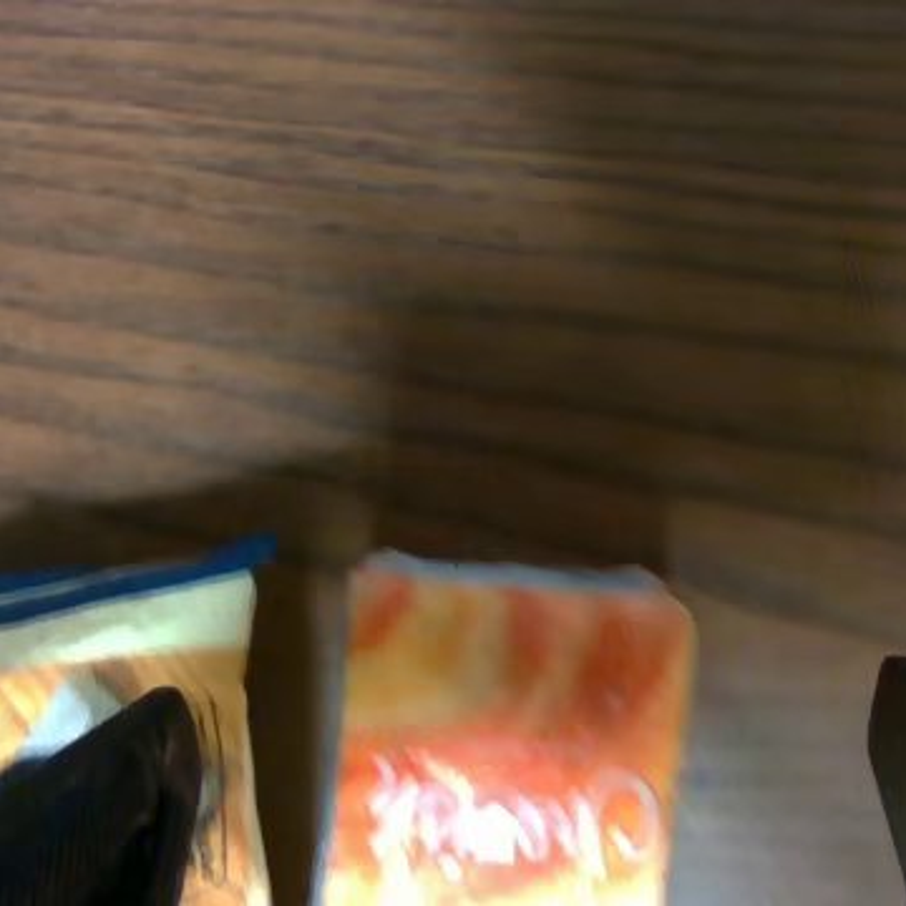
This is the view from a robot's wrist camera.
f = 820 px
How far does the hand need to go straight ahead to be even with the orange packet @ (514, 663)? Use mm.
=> ~21 millimeters
